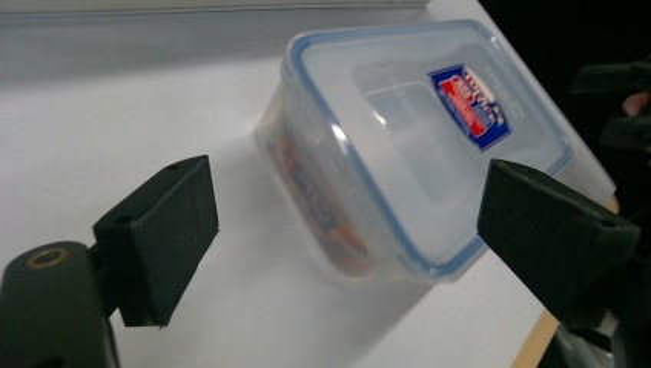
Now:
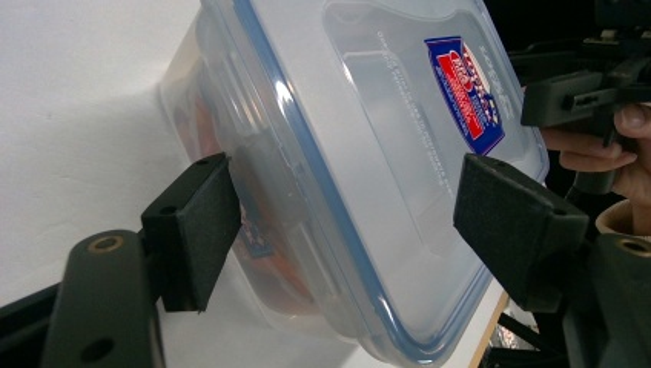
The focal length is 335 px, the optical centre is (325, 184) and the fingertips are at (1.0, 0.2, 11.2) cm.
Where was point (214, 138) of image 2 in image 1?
[293, 157]
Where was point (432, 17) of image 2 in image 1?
[435, 56]
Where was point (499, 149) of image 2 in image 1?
[505, 143]
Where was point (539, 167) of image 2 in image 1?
[560, 157]
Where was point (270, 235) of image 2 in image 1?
[334, 211]
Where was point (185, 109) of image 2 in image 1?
[273, 142]
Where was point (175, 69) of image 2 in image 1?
[266, 118]
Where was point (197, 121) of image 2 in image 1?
[282, 148]
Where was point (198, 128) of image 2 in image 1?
[283, 152]
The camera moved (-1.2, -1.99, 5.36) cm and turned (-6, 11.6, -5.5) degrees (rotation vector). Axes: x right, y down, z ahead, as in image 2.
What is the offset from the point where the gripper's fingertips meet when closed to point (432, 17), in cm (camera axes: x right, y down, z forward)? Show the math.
Match in image 1: (435, 56)
Lens distortion: small
With the camera's turn undone = (435, 56) rotated by (6, -11.6, 5.5) degrees = (380, 29)
Parallax in x = 380 - 432 = -52 px
Pixels from centre = 380 - 325 = 55 px
Depth = (focal length · move right - pixels from centre · move ahead) / parallax = (335 · (-1.2) - 55 · 5.36) / (-52) = (-402 - 294.8) / (-52) = -696.8 / (-52) = 13.4 cm
Right of the camera = (x - centre x) · depth / focal length = (432 - 325) · 13.4 / 335 = 4.3 cm
Down from the camera = (y - centre y) · depth / focal length = (17 - 184) · 13.4 / 335 = -6.7 cm
Offset = (right, down, depth) - fingertips = (4.3, -6.7, 13.4) - (1.0, 0.2, 11.2) = (3.3, -6.9, 2.2) cm
Would the fingertips close on that exact spot? no
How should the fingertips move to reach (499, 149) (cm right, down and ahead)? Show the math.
Match in image 1: (505, 143)
Lens distortion: small
With the camera's turn undone = (505, 143) rotated by (6, -11.6, 5.5) degrees = (432, 125)
Parallax in x = 432 - 499 = -67 px
Pixels from centre = 432 - 325 = 107 px
Depth = (focal length · move right - pixels from centre · move ahead) / parallax = (335 · (-1.2) - 107 · 5.36) / (-67) = (-402 - 573.52) / (-67) = -975.52 / (-67) = 14.6 cm
Right of the camera = (x - centre x) · depth / focal length = (499 - 325) · 14.6 / 335 = 7.6 cm
Down from the camera = (y - centre y) · depth / focal length = (149 - 184) · 14.6 / 335 = -1.5 cm
Offset = (right, down, depth) - fingertips = (7.6, -1.5, 14.6) - (1.0, 0.2, 11.2) = (6.6, -1.7, 3.4) cm
Would the fingertips close on that exact spot? no
